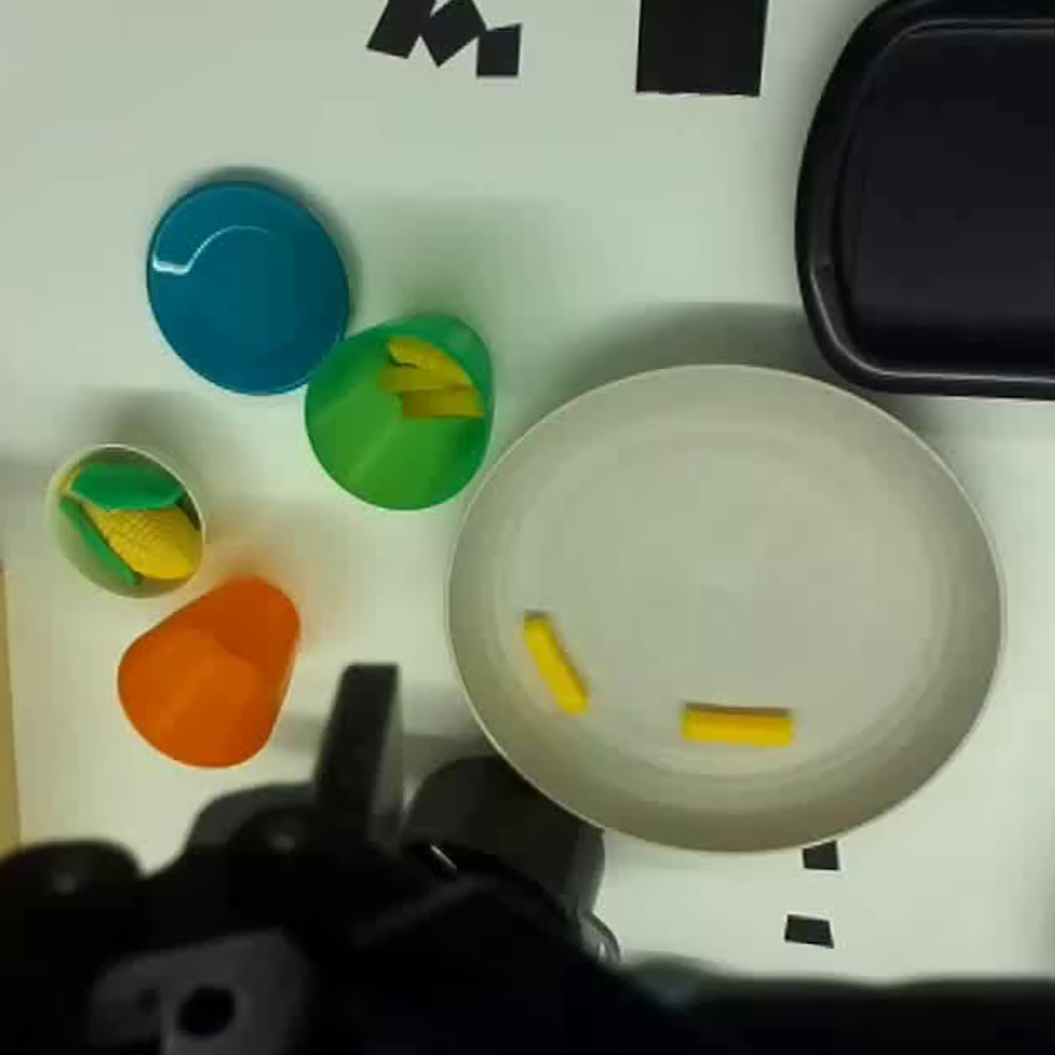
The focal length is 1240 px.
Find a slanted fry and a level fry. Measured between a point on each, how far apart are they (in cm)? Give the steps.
Slanted fry: at (556, 664), depth ≈ 60.9 cm
Level fry: at (737, 725), depth ≈ 60.4 cm
Gap in the image plane ≈ 9.3 cm
Depth gap = 60.9 - 60.4 = 0.5 cm
Total distance = sqrt(gap in the image plane^2 + depth gap^2) = sqrt(9.3^2 + 0.5^2) = 9.3 cm
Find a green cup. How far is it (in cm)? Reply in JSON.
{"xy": [374, 450], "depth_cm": 54.7}
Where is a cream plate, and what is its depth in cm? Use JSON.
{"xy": [754, 530], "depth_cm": 57.0}
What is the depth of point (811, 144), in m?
0.488
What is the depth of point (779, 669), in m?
0.598
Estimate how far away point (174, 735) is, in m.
0.599
